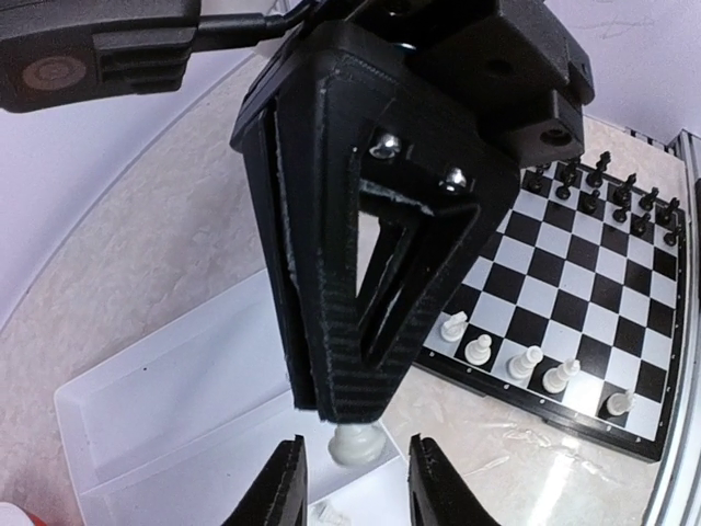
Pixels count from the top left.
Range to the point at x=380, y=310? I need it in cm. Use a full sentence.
The estimated depth of the point at x=380, y=310 from the camera is 9.4 cm.
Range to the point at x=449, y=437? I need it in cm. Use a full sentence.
The estimated depth of the point at x=449, y=437 from the camera is 26.8 cm.
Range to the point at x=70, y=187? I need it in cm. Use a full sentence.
The estimated depth of the point at x=70, y=187 from the camera is 43.6 cm.
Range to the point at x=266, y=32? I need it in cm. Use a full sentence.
The estimated depth of the point at x=266, y=32 from the camera is 8.3 cm.
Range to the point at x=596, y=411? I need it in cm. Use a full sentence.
The estimated depth of the point at x=596, y=411 from the camera is 24.4 cm.
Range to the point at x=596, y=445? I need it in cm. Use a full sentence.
The estimated depth of the point at x=596, y=445 from the camera is 24.4 cm.
